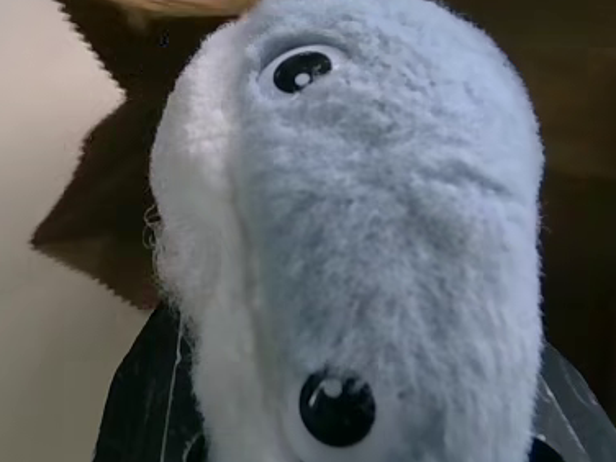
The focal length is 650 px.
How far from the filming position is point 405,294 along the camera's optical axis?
0.191ft

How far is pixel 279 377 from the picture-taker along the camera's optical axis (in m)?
0.059

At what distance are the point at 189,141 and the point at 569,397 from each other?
0.154ft

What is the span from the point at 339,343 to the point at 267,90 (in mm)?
27

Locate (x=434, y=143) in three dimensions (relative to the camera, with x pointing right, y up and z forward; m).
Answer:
(0.012, 0.008, 0.062)

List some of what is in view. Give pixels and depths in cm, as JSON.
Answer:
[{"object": "grey-blue ball", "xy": [356, 279], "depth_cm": 5.8}]

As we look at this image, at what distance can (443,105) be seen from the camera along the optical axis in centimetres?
6.4

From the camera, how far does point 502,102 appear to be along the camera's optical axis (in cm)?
6.8

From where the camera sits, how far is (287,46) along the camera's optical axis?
0.228ft

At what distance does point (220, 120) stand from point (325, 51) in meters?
0.013

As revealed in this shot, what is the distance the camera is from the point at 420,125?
6.3 centimetres

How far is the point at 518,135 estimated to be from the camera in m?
0.067

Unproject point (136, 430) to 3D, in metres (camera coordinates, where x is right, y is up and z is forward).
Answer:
(-0.016, -0.019, 0.062)

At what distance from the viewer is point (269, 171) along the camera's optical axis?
0.203 feet
